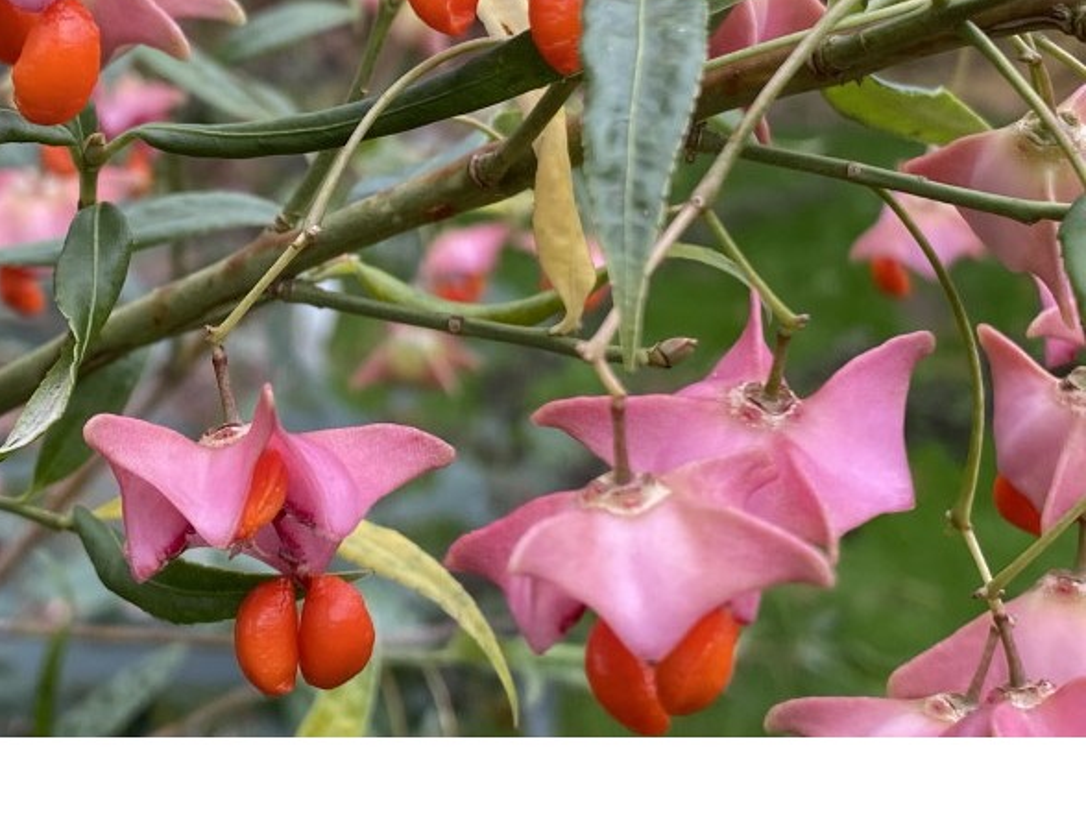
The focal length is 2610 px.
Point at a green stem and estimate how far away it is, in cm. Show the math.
Pixel: (887, 180)
Opposite edges: (695, 139), (1064, 213)
Size in the image = √((1064 - 695)² + (213 - 139)²) = 376 px
Physical size ≈ 2.2 cm
Distance from the camera = focal length × physical size / size in the image = 2610 × 2.2 / 376 = 15.3 cm
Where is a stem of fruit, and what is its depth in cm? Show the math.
Pixel: (976, 381)
Opposite edges: (887, 189), (990, 577)
Size in the image = √((990 - 887)² + (577 - 189)²) = 401 px
Physical size ≈ 2.4 cm
Distance from the camera = focal length × physical size / size in the image = 2610 × 2.4 / 401 = 15.6 cm
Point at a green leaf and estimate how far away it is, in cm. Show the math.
Pixel: (342, 119)
Opposite edges: (143, 141), (553, 71)
Size in the image = √((553 - 143)² + (141 - 71)²) = 416 px
Physical size ≈ 2.4 cm
Distance from the camera = focal length × physical size / size in the image = 2610 × 2.4 / 416 = 15.1 cm
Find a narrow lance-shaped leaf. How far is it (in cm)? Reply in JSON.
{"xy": [638, 115], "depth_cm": 12.9}
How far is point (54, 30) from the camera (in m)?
0.15
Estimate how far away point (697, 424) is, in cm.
15.0
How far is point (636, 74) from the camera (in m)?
0.13
